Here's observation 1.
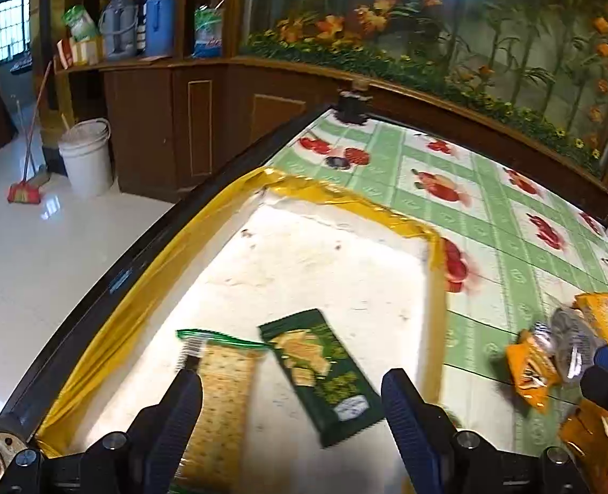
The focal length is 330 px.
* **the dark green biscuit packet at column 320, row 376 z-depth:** 20 centimetres.
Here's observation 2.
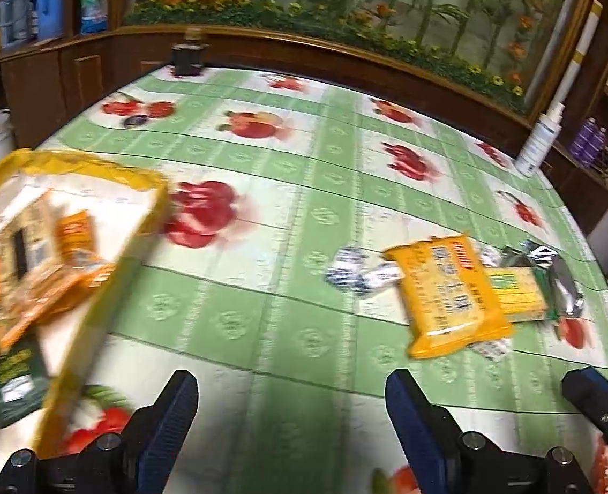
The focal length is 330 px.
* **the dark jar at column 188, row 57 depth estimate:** 50 centimetres.
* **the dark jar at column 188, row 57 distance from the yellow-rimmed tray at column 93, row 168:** 38 centimetres.
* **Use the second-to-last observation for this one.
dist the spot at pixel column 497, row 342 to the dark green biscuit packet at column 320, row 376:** 17 centimetres.
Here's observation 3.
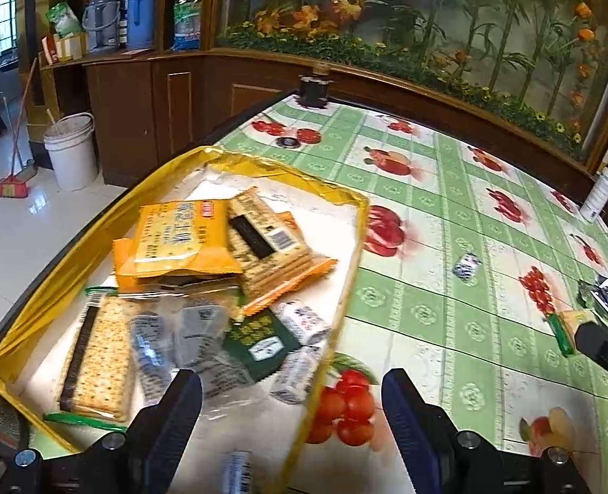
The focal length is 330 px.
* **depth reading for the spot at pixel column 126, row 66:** 117 centimetres.
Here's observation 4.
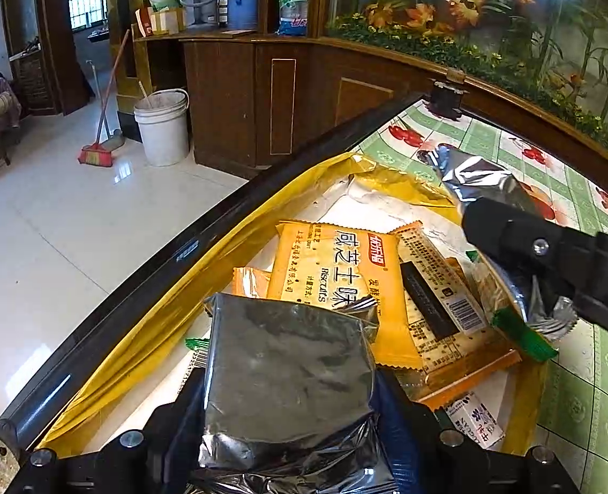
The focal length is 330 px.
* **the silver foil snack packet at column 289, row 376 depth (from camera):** 10 centimetres.
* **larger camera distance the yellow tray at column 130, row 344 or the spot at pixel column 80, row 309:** The spot at pixel column 80, row 309.
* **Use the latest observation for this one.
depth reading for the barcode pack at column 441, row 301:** 18 centimetres.
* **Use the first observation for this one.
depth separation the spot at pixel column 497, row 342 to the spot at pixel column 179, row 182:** 130 centimetres.
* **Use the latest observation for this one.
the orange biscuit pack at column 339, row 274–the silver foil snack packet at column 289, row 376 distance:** 7 centimetres.
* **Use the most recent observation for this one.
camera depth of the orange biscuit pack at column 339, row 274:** 17 centimetres.
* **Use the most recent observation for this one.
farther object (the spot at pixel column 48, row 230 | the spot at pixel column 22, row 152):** The spot at pixel column 22, row 152.
